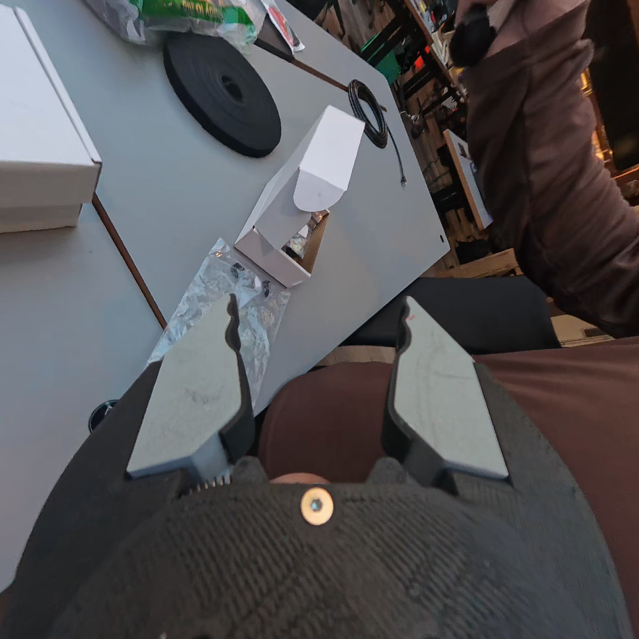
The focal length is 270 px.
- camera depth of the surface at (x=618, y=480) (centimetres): 16.1
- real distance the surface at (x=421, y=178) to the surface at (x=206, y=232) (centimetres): 108.1
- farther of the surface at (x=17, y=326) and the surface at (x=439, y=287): surface at (x=439, y=287)
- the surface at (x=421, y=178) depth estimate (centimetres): 112.7
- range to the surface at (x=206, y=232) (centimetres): 34.9
